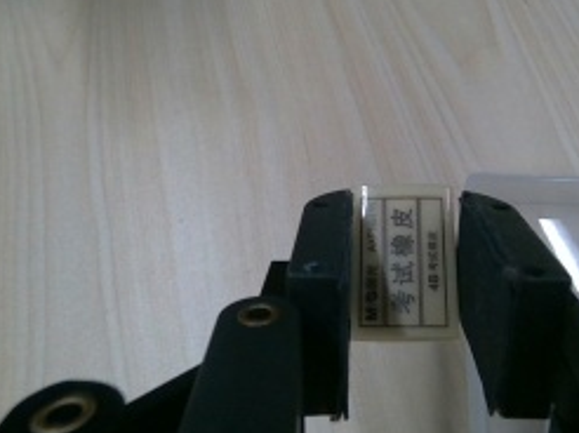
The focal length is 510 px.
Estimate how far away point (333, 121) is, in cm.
21.1
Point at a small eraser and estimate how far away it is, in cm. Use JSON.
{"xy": [406, 307], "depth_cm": 8.8}
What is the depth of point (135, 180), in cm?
20.0
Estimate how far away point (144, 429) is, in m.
0.061
